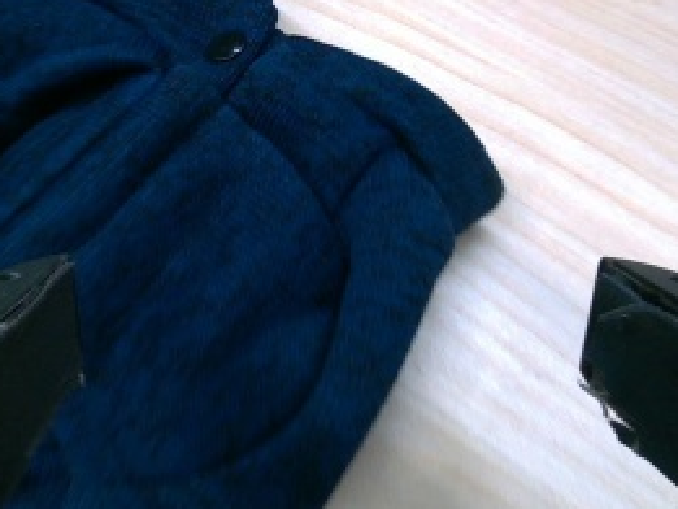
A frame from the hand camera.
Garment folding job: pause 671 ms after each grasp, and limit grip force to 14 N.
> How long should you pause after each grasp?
671 ms
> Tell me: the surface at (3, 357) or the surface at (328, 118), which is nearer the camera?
the surface at (3, 357)
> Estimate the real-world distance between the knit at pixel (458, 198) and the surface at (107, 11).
0.119 m
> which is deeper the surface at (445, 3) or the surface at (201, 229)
the surface at (445, 3)
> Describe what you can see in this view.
A dark blue knitted garment with a dark button lies partly folded on a pale wood-grain surface, with the gripper's black fingers at the left and right edges.
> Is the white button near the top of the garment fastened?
The button near the top isn't white; it is dark and shiny.
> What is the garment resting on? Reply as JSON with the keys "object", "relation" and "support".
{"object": "garment", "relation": "on", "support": "pale wood-grain surface"}
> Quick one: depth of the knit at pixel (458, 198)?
0.151 m
